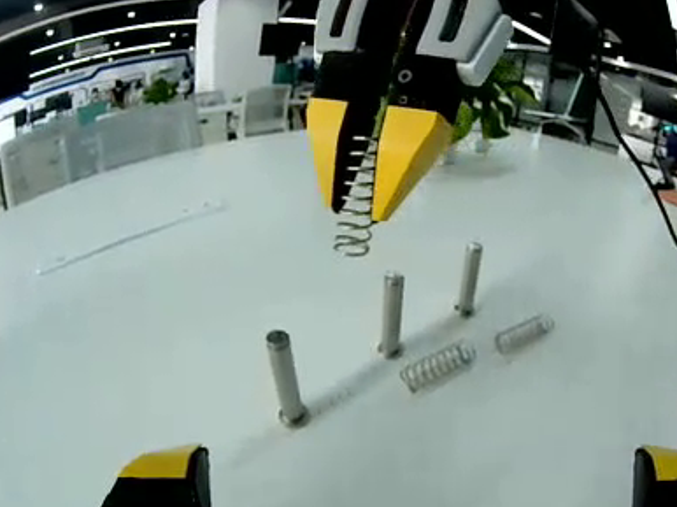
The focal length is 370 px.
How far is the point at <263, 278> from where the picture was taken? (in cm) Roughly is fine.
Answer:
Around 34 cm.
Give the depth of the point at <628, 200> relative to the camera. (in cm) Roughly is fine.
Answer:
It's 63 cm away.
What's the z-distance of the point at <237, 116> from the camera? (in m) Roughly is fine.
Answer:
Around 3.07 m.
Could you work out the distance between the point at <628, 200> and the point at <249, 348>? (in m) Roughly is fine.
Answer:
My estimate is 0.82 m.
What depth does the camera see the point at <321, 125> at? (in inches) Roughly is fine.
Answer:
I'd estimate 6 in.
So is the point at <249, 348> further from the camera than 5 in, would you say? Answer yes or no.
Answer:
yes
